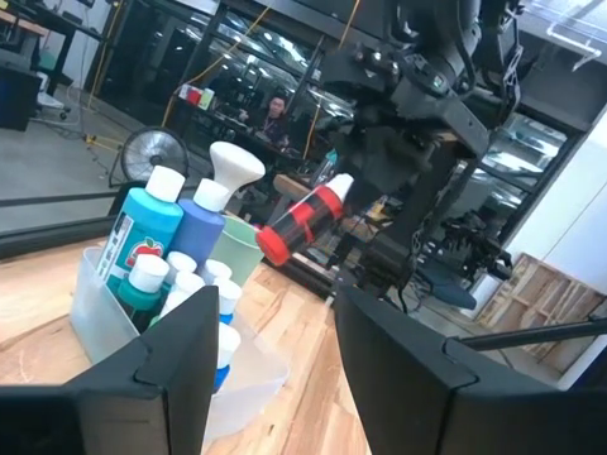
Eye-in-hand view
Relative to the camera, the cap at (166, 181) sits at a depth of 34 cm.
Projected onto the approach axis, the distance from the fingertips to the bottle at (149, 216) comes to 22 cm.
Measured against the claw, the bottle at (149, 216) lies left.
The off-center distance of the cap at (166, 181) from the gripper centerline is 8 cm to the left.
